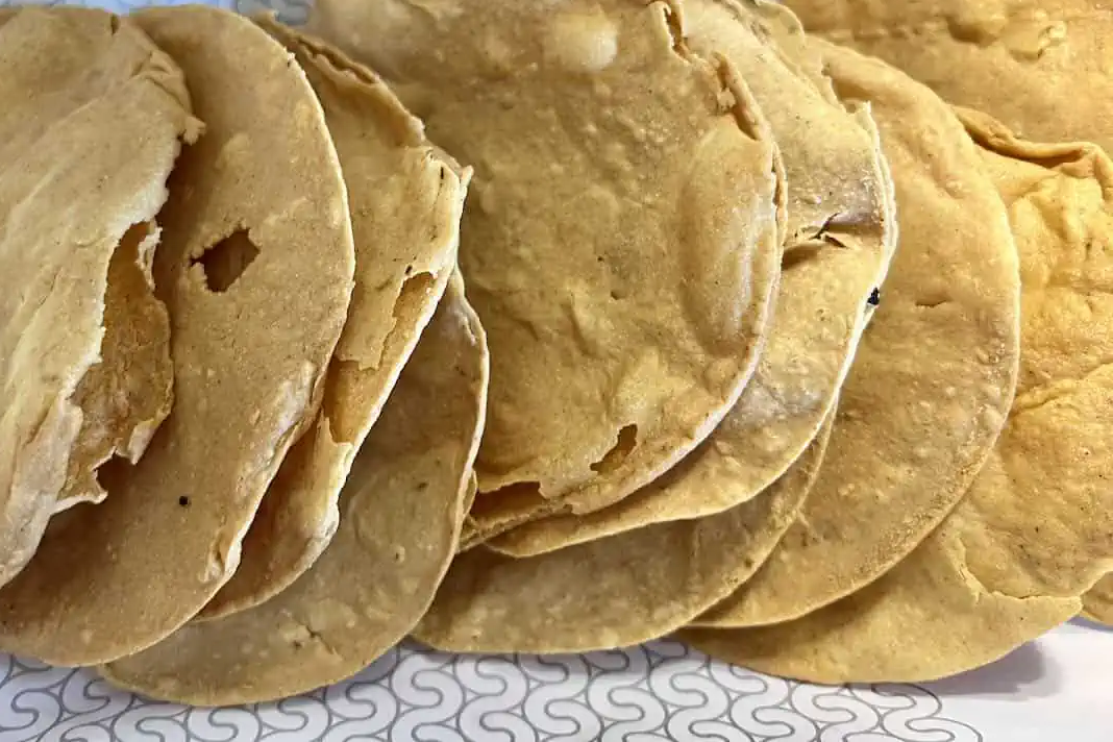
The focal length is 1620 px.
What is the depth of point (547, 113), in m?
0.351
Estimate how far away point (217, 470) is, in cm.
30.7
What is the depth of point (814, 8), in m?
0.419
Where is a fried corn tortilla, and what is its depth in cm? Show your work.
Location: (224, 356)
Edges: (114, 657), (294, 62)
Size in pixels = sqrt((294 - 114)^2 + (657 - 62)^2) = 622 px
True size ≈ 12.2 cm
Distance from the camera = focal length * true size / size in pixels = 1620 * 12.2 / 622 = 31.8 cm
